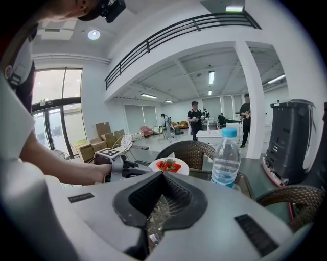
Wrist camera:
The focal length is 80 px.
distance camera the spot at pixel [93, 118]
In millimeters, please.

Looks like 2726 millimeters.

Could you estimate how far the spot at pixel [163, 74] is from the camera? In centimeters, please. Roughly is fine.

228 centimeters.

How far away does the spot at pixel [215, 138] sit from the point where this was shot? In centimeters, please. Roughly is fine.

That's 127 centimeters.

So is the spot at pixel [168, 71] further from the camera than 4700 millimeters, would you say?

nope

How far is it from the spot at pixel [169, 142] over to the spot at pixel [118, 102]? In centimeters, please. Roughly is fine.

Looks like 345 centimeters.

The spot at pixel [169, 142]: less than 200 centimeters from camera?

nope

